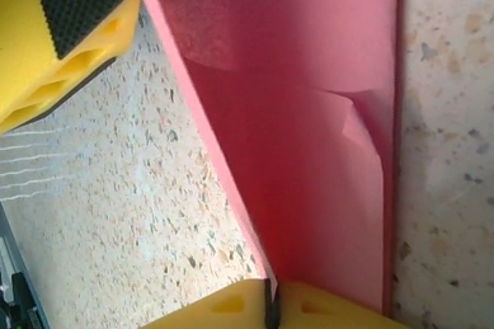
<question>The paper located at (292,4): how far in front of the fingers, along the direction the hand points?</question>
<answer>About 1.2 cm, forward only.</answer>
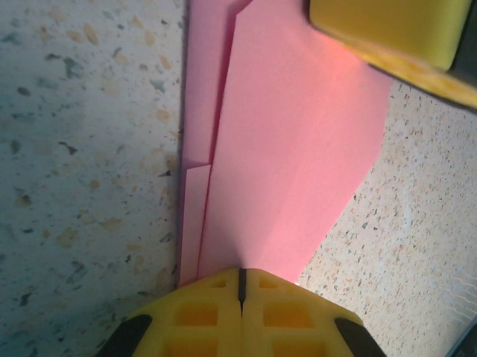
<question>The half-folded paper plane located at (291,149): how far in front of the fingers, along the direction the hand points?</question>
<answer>About 2.2 cm, forward only.</answer>
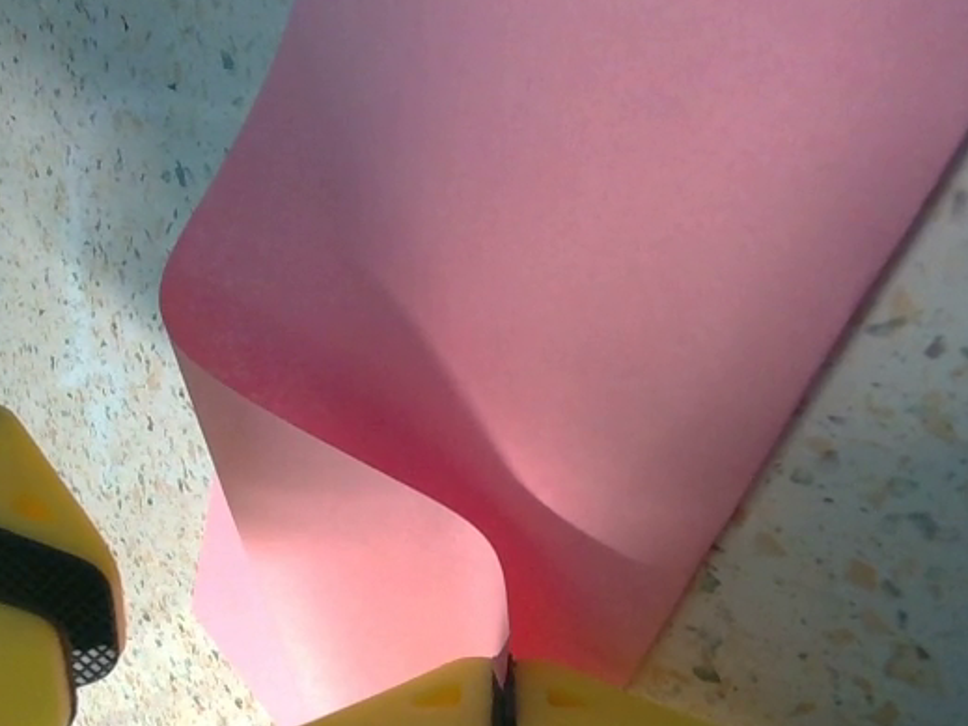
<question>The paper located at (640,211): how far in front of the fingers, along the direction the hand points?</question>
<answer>About 1.4 cm, forward only.</answer>
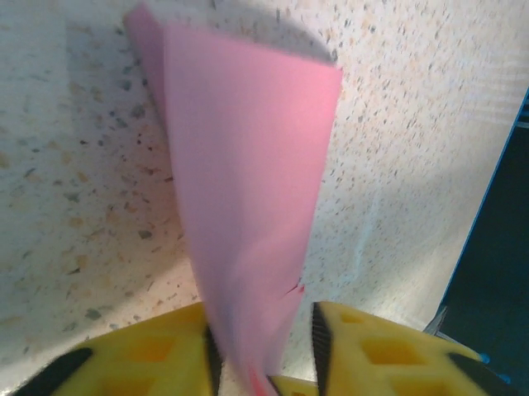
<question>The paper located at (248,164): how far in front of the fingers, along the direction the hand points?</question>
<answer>About 3.5 cm, forward only.</answer>
